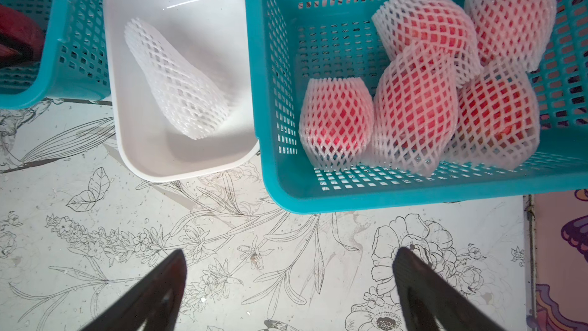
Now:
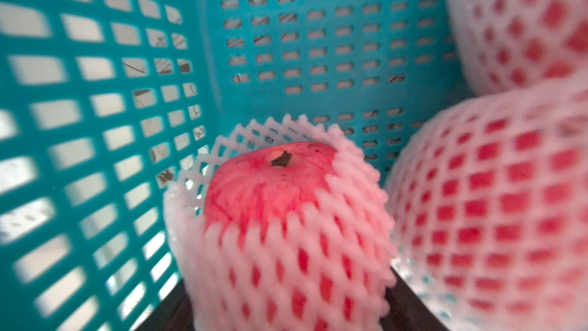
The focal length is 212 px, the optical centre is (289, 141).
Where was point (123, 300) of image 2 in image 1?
[279, 111]
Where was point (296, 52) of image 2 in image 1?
[329, 65]
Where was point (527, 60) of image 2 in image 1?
[404, 47]
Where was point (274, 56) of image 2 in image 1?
[320, 66]
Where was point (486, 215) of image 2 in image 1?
[400, 87]
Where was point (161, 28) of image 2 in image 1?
[285, 49]
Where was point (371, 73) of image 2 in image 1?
[361, 73]
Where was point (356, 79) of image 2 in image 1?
[355, 75]
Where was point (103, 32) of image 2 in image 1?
[279, 41]
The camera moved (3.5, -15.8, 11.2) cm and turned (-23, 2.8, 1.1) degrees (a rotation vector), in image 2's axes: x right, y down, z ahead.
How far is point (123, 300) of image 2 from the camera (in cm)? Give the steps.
Match in image 1: (279, 111)
Lens distortion: small, but non-square pixels can throw off triangulation
Estimated depth ~ 7.1 cm
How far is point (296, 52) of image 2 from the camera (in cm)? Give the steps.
Match in image 1: (329, 65)
Lens distortion: small, but non-square pixels can throw off triangulation
Estimated depth ~ 12.1 cm
